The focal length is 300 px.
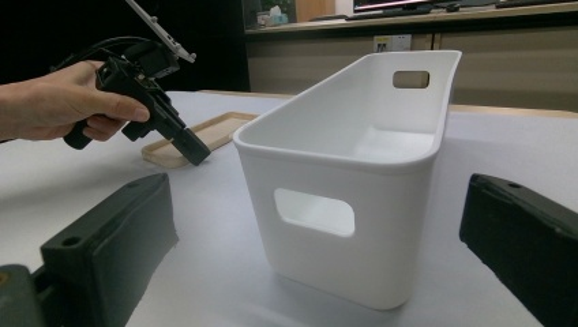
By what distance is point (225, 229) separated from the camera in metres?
0.240

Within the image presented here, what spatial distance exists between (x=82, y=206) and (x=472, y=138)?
1.410 ft

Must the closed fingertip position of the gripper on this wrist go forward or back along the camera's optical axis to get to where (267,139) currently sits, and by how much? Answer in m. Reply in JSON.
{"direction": "forward", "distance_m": 0.072}

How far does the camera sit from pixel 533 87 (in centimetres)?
122.4

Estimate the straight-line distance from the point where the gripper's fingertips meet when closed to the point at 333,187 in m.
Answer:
0.019

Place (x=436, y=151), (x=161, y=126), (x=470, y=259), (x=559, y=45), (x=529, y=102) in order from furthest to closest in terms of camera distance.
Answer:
(x=529, y=102) > (x=559, y=45) > (x=161, y=126) > (x=470, y=259) > (x=436, y=151)

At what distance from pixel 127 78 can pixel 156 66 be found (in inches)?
1.30

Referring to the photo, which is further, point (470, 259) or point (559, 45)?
point (559, 45)

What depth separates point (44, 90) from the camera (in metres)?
0.266

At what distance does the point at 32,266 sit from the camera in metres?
0.232

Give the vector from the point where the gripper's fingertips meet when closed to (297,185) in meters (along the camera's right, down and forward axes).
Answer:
(-0.004, 0.004, 0.026)

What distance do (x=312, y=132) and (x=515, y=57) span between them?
4.576 feet

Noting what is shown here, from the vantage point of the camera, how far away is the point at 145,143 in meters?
0.436

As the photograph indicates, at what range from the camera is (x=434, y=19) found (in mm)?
1043

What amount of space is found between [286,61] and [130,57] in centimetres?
150.7

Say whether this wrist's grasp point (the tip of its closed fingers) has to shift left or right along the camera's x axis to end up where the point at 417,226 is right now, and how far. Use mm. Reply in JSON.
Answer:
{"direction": "right", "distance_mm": 48}

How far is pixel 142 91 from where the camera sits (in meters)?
0.304

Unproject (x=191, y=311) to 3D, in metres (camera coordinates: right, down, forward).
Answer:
(-0.058, 0.089, 0.176)

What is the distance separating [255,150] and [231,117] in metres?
0.373

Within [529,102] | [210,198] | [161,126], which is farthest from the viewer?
[529,102]

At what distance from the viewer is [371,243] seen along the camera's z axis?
0.135m

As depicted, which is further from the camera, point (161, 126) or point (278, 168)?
point (161, 126)

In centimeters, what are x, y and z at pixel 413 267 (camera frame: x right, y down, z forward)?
(6.3, 5.3, 14.8)

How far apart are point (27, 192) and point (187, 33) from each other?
142.8 cm

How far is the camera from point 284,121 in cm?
19.7

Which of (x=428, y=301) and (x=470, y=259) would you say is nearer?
(x=428, y=301)

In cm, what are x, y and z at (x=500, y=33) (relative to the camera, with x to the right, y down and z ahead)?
(86.6, -52.7, 119.7)
